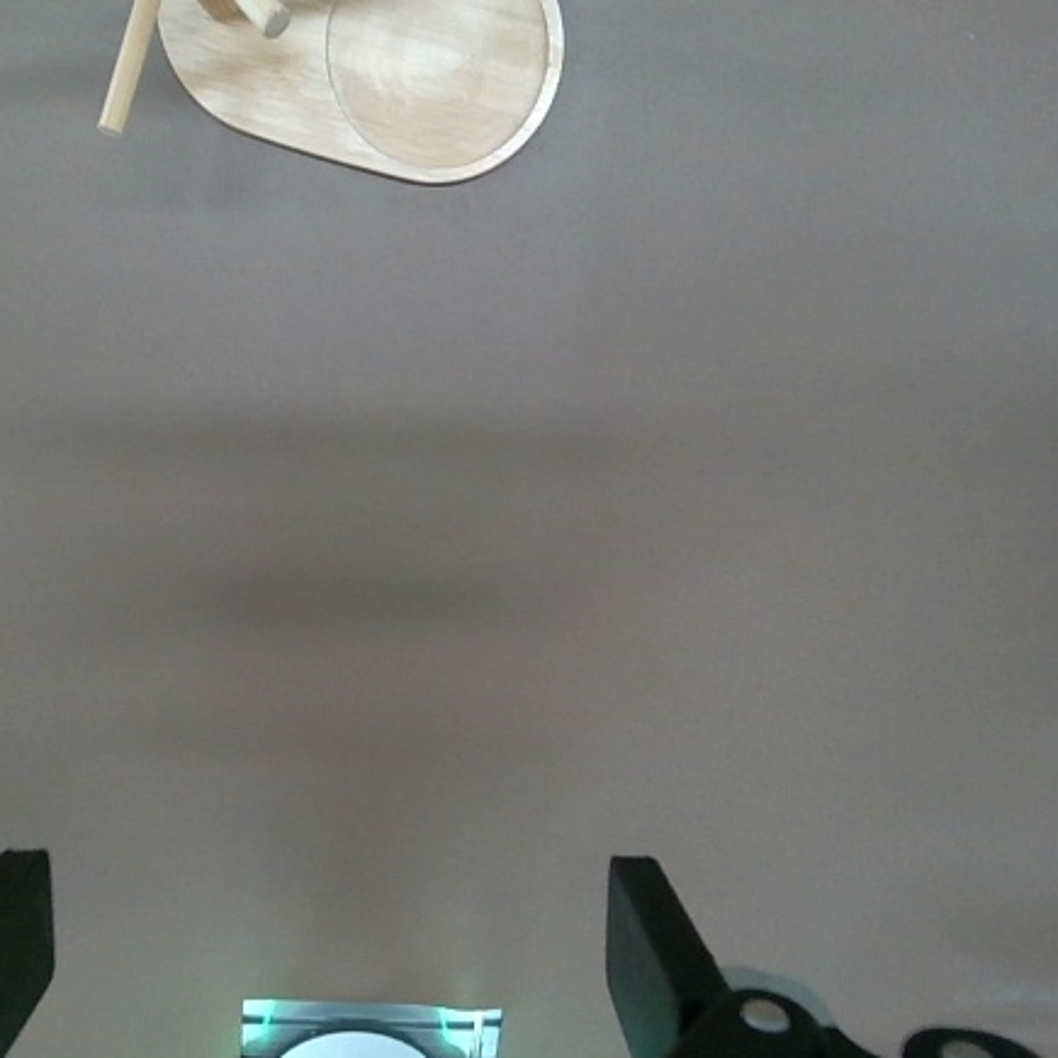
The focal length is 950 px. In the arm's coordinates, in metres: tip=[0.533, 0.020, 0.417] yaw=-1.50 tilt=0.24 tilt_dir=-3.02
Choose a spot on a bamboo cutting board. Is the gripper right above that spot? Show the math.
Bamboo cutting board: pixel (412, 69)
Spot straight below the gripper: (366, 393)
Error right in the picture: about 0.028 m
Error up in the picture: about 0.175 m
Picture right, in the arm's axes = (cos(yaw), sin(yaw)) = (cos(-1.50), sin(-1.50)) = (0.071, -0.997)
Picture up, in the arm's axes = (-sin(yaw), cos(yaw)) = (0.997, 0.071)
Move = error right * picture right + error up * picture up = 0.028 * (0.071, -0.997) + 0.175 * (0.997, 0.071) = (0.176, -0.015) m
Target = tip + move = (0.533, 0.020) + (0.176, -0.015) = (0.709, 0.005) m
Length of the move = sqrt(0.176^2 + (-0.015)^2) = 0.177 m
Lined up (within 0.02 m)? 0.177 >= 0.02, so no
